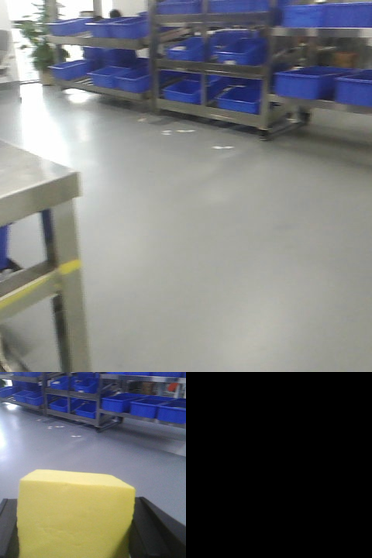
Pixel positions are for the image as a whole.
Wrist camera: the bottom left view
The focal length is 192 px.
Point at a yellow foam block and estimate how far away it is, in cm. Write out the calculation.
Location: (74, 515)
Opposite edges: (16, 513), (133, 513)
Size in pixels = 133 - 16 = 117 px
Real size ≈ 5.5 cm
Distance = focal length · real size / size in pixels = 192 · 5.5 / 117 = 9.0 cm
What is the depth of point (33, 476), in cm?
9.4
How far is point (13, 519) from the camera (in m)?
0.09
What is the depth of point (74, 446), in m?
2.49
